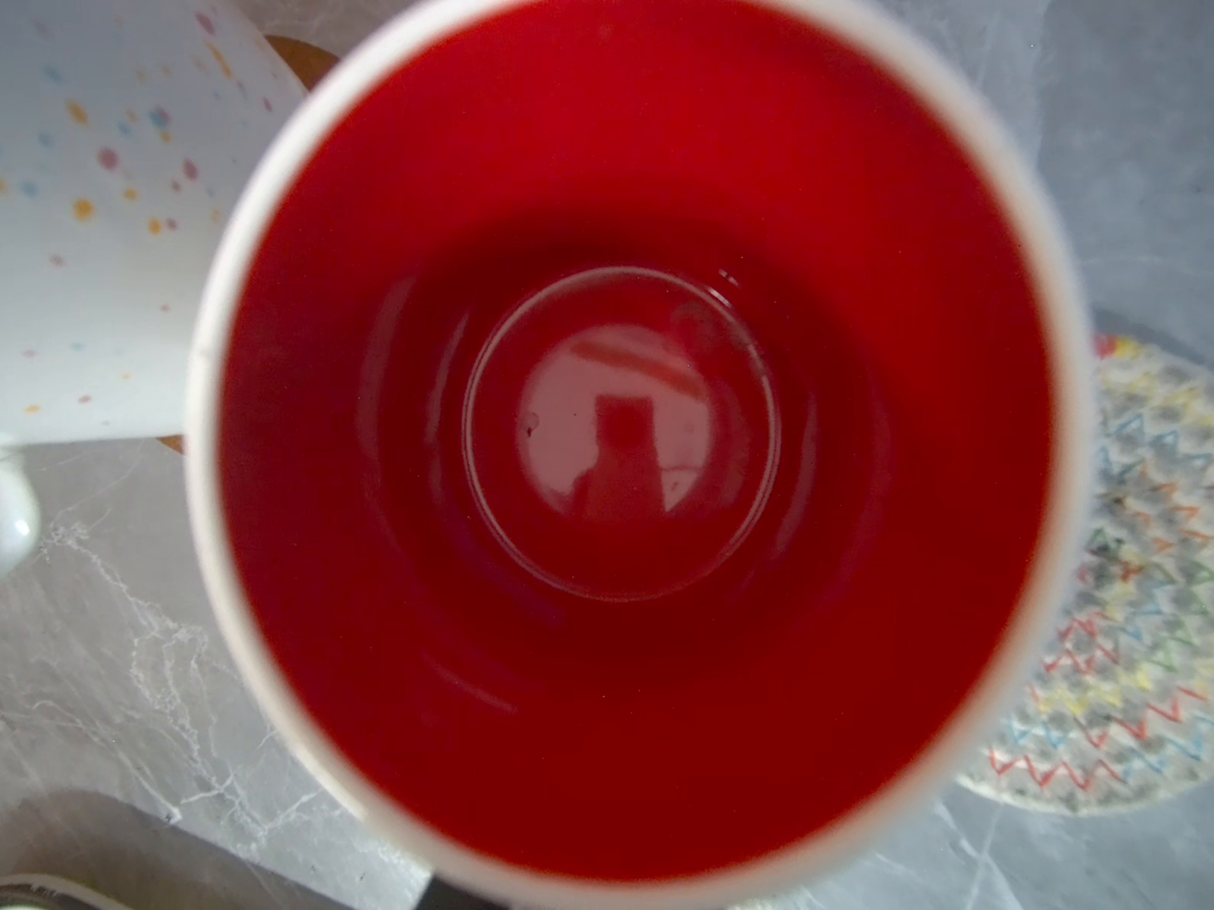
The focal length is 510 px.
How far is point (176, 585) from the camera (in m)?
0.157
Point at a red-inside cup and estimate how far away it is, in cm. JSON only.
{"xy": [640, 412], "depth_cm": 12.6}
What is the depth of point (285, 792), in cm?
15.3
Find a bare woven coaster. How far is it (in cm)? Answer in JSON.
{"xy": [1181, 655], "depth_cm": 11.6}
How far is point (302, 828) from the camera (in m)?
0.153
